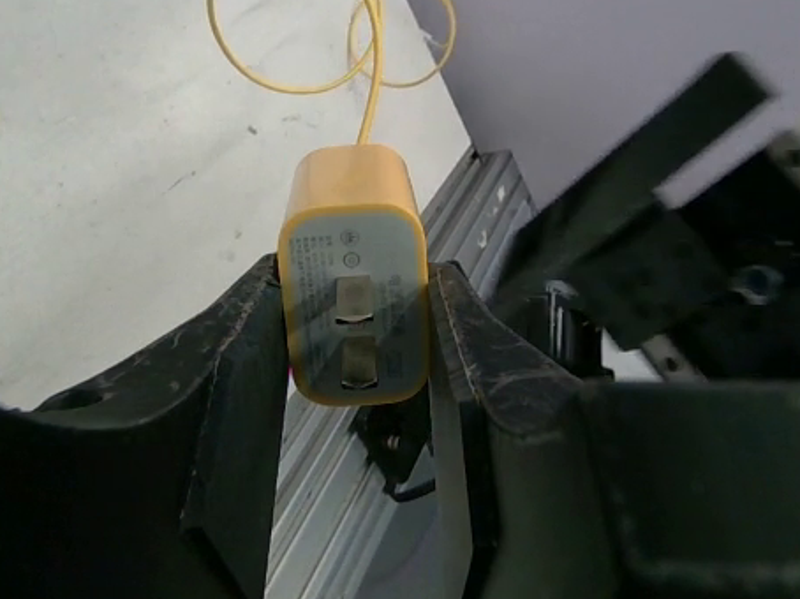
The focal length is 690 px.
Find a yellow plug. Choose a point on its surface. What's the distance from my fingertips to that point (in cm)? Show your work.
Where the fingertips would meet: at (362, 276), depth ≈ 14.9 cm
Yellow plug: at (351, 236), depth ≈ 12.5 cm
Forward = object depth - fingertip depth = 12.5 - 14.9 = -2.4 cm
Right of the fingertips ≈ -0.1 cm
Down from the fingertips ≈ -1.0 cm
Straight-line distance = sqrt(forward^2 + right^2 + down^2) = sqrt((-2.4)^2 + (-0.1)^2 + (-1.0)^2) = 2.6 cm
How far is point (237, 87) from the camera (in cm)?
46.1
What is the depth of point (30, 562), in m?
0.049
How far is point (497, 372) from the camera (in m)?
0.086
